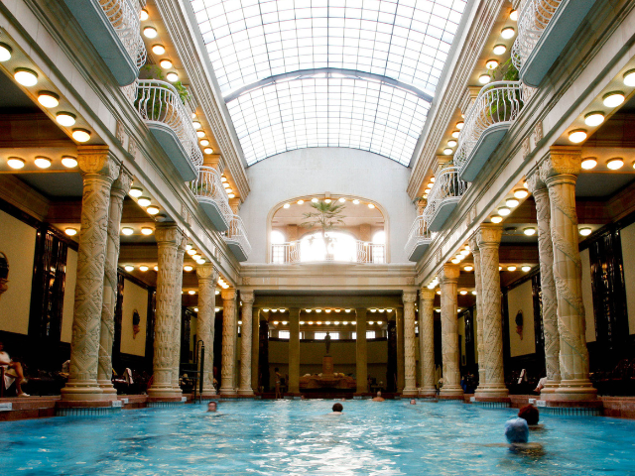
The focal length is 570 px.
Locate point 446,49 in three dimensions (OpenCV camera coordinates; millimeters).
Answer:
(5451, -7798, 24386)

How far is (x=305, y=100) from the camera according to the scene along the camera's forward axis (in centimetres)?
2968

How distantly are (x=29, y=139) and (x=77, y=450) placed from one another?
27.1ft

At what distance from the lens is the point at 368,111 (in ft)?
98.6

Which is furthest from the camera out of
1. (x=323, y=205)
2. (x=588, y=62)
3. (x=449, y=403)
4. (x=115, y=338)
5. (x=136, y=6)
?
(x=323, y=205)

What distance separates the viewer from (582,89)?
30.2ft

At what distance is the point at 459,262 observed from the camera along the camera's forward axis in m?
18.9

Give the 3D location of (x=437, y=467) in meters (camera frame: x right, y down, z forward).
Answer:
(0.82, 1.58, 3.73)

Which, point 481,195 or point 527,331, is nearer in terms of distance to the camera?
point 481,195

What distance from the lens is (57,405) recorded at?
32.6 ft

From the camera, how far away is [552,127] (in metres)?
10.3

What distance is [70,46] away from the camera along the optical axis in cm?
959

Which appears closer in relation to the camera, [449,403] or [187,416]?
[187,416]

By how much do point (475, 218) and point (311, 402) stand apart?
382 inches

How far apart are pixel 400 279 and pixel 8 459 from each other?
22.4 meters

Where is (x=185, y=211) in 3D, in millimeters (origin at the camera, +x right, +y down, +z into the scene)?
(-3667, -683, 16354)

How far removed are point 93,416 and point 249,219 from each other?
61.8 ft

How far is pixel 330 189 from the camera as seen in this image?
29505 mm

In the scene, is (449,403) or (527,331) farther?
(527,331)

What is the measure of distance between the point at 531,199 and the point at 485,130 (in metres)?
2.60

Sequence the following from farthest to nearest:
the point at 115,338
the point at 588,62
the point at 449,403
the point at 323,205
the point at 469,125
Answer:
the point at 323,205 → the point at 115,338 → the point at 449,403 → the point at 469,125 → the point at 588,62

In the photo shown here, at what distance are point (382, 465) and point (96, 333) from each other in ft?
26.1

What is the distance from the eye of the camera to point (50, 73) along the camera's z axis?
905 centimetres
